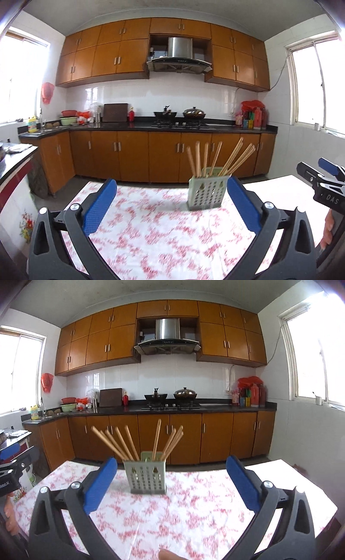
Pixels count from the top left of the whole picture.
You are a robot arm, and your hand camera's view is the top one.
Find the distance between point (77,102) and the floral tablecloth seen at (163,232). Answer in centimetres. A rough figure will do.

249 centimetres

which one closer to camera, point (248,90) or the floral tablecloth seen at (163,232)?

The floral tablecloth seen at (163,232)

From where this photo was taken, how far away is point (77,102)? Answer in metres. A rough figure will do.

1.89 metres

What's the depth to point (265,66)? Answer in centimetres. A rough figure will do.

160 centimetres

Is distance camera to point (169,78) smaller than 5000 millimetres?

Yes

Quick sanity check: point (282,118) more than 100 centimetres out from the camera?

Yes

